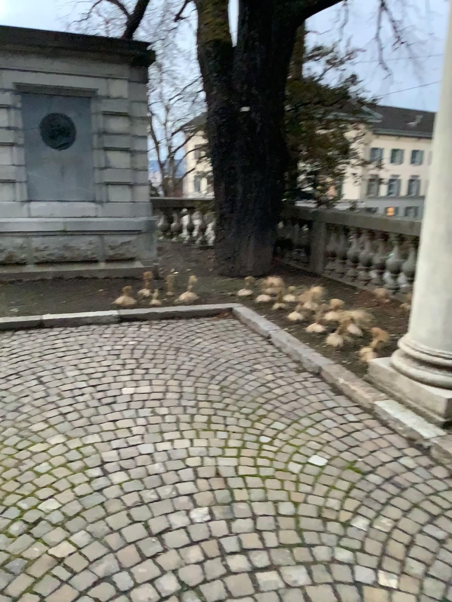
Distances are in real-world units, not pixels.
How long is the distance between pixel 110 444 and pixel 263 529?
3.32 feet

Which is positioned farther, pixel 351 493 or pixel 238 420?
pixel 238 420

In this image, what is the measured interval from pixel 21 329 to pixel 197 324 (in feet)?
5.41

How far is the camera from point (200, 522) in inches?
85.3

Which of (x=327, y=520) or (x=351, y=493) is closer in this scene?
(x=327, y=520)

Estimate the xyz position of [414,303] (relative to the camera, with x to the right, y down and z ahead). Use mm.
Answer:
(1234, 59, 3244)

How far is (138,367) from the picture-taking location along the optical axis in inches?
151

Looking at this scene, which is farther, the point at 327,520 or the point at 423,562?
the point at 327,520

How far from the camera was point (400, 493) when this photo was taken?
245 cm

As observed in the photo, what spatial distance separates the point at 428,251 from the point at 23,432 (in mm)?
2678

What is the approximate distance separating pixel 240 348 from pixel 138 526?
2.33 metres

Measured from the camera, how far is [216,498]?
7.64 feet

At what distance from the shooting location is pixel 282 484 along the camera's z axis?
246cm

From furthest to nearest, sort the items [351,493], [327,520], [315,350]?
[315,350], [351,493], [327,520]

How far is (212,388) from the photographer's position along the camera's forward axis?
3.54 metres

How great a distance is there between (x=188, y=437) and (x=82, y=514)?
32.0 inches

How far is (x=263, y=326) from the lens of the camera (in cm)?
474

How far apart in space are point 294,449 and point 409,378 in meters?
0.98

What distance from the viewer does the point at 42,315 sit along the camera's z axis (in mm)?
4906

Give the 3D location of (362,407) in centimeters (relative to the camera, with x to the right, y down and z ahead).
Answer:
(91, 75, 330)

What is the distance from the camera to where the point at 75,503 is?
225cm

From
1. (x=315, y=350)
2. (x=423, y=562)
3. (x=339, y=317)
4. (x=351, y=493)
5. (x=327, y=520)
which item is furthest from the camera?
(x=339, y=317)

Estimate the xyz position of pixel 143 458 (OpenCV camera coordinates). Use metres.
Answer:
(-0.43, 0.87, 2.62)
